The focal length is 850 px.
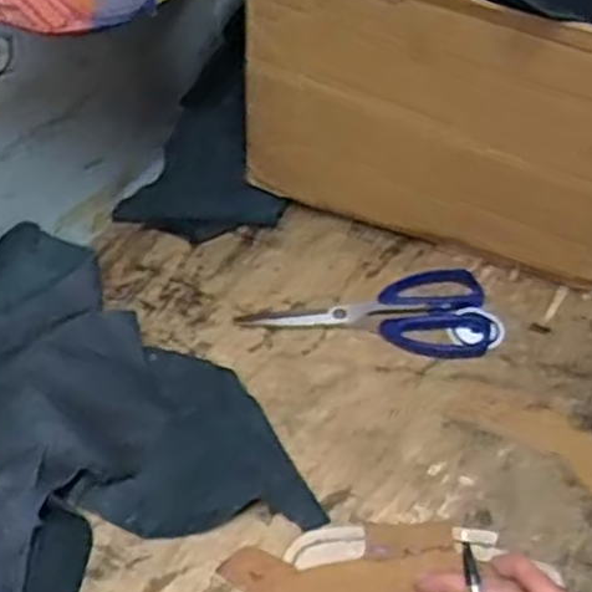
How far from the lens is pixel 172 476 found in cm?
54.6

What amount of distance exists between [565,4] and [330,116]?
8.90 inches

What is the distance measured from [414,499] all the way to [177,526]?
149mm

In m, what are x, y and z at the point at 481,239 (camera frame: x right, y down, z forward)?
(0.141, -0.043, 0.655)

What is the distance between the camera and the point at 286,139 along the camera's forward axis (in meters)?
0.667

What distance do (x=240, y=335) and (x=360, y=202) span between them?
0.483ft

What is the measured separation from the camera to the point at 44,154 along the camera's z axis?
665 mm

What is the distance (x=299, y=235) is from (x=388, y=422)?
20.7 centimetres

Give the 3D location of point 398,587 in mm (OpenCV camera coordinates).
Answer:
(57, 165, 486)

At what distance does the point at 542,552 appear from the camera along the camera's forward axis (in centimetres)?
50.9

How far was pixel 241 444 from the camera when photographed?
21.98 inches

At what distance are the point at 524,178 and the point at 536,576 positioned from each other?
263 mm

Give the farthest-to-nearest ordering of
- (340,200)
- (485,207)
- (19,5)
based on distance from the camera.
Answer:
(340,200) > (485,207) > (19,5)

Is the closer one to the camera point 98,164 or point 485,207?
point 485,207

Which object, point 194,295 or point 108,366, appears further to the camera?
point 194,295

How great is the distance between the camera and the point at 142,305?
67.2 centimetres

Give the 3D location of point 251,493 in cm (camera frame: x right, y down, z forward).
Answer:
(-2.8, 12.2, 52.6)

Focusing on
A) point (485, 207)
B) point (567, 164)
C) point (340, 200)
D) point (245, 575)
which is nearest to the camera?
point (245, 575)

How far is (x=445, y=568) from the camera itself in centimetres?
49.5

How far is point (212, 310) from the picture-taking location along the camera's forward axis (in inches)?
26.21

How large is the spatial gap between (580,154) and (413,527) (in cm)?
26.0

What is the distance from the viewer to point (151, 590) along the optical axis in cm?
49.9

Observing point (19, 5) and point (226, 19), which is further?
point (226, 19)
